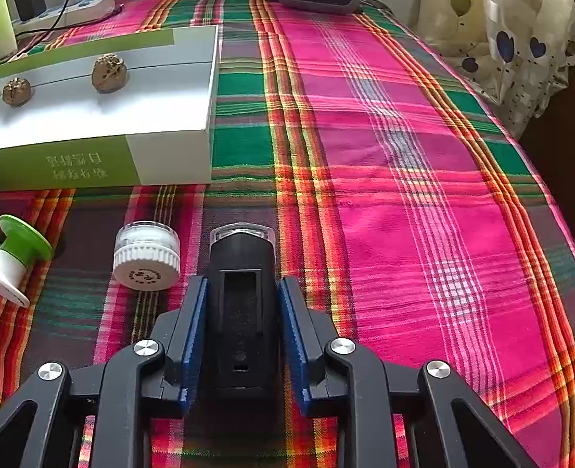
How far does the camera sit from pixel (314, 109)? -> Roughly 208 millimetres from the viewpoint.
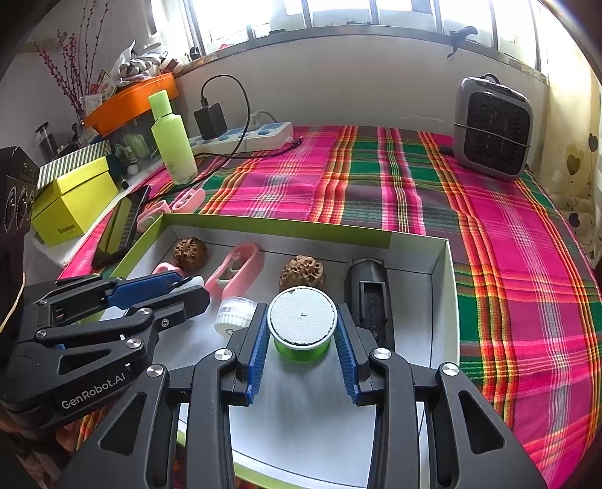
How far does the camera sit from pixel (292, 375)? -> Roughly 117 millimetres from the viewpoint.
